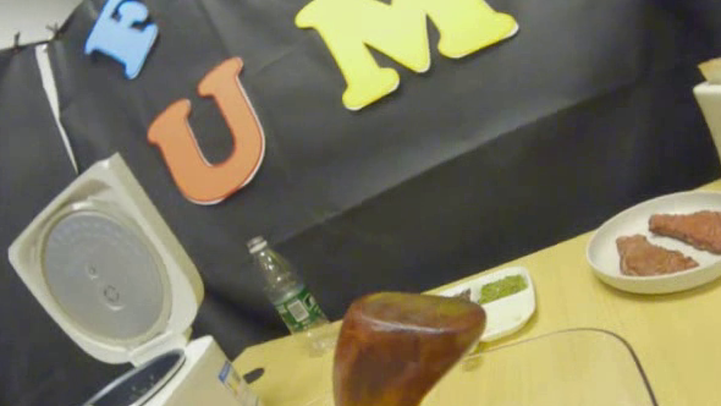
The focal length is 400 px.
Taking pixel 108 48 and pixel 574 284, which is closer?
pixel 574 284

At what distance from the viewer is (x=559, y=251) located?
21.69 inches

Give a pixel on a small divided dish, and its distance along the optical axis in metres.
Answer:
[497,295], 0.497 metres

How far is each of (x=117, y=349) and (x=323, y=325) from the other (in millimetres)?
332

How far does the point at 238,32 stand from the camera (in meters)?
0.769

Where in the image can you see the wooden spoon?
[400, 363]

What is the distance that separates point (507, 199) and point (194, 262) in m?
0.733

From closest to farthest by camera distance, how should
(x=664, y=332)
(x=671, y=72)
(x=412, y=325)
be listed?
(x=412, y=325), (x=664, y=332), (x=671, y=72)

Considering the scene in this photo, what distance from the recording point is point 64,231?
39.0cm

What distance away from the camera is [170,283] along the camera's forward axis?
0.393 meters

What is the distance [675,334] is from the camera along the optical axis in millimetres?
240

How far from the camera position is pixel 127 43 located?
33.57 inches

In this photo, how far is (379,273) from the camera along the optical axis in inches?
30.04

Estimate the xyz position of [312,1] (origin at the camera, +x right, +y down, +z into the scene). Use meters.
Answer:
(-0.106, -0.486, 0.720)

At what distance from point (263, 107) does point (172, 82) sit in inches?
10.76

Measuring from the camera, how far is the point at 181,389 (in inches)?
10.43

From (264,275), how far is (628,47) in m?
0.765

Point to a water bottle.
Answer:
(291, 295)

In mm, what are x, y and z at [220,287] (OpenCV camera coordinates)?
(-344, 223, 886)

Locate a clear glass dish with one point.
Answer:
(638, 389)

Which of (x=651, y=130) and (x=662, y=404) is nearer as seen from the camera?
(x=662, y=404)
